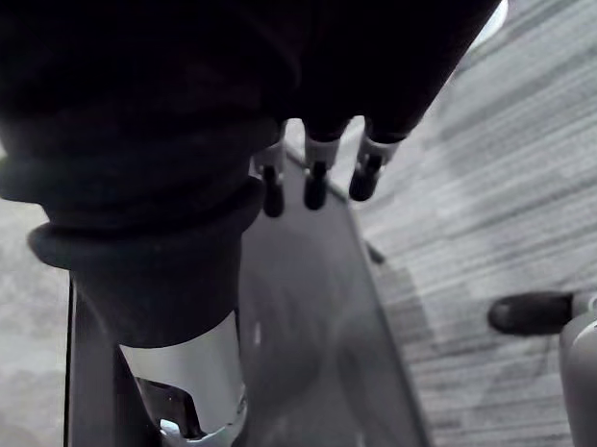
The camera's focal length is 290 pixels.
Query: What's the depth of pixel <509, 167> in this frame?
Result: 540 millimetres
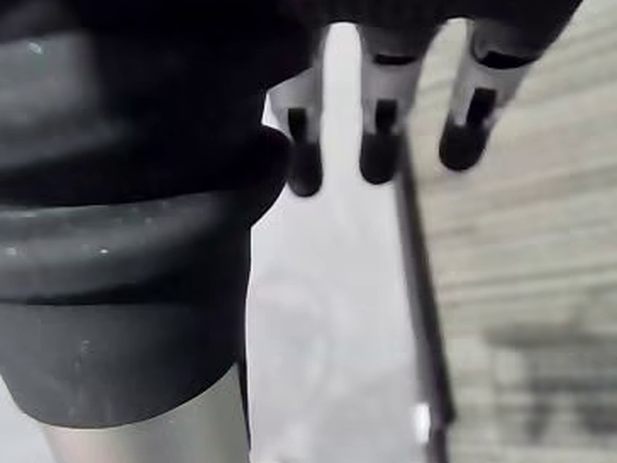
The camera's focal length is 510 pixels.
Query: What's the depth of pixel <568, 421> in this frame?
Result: 547 millimetres
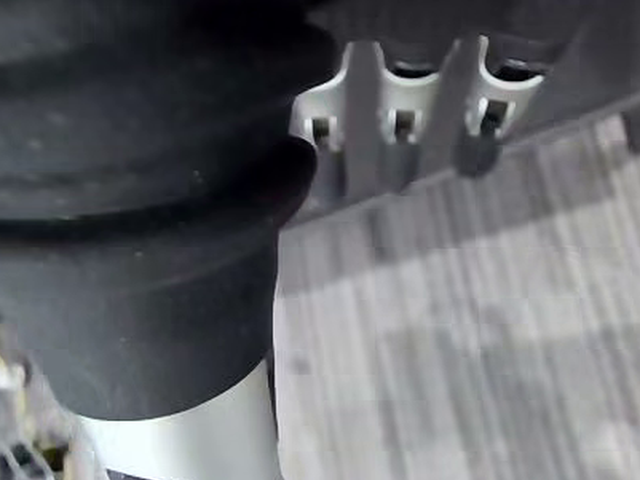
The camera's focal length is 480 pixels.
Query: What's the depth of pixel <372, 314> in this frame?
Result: 653 millimetres
